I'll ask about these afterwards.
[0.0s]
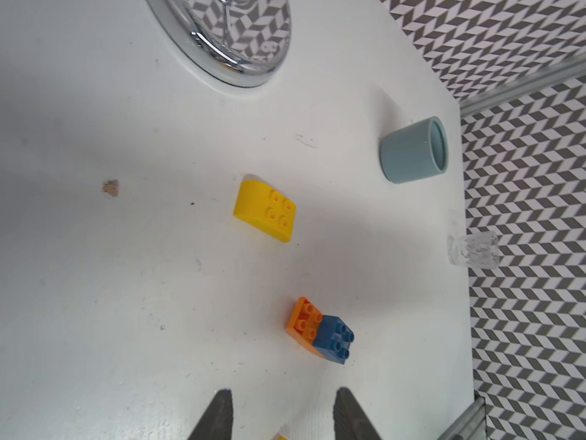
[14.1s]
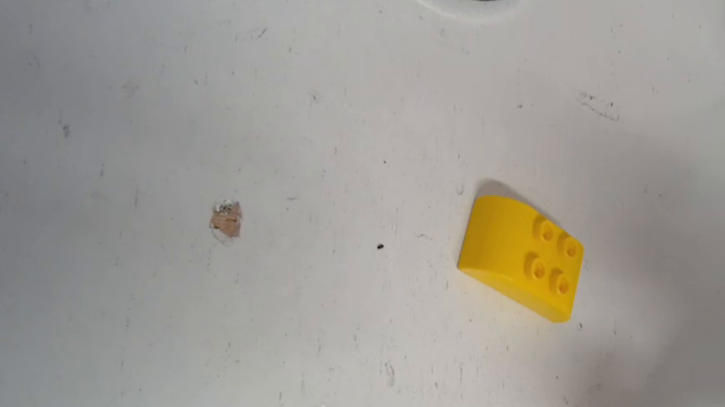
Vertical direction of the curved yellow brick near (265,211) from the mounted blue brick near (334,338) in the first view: up
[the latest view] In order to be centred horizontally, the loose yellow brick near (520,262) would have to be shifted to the left.
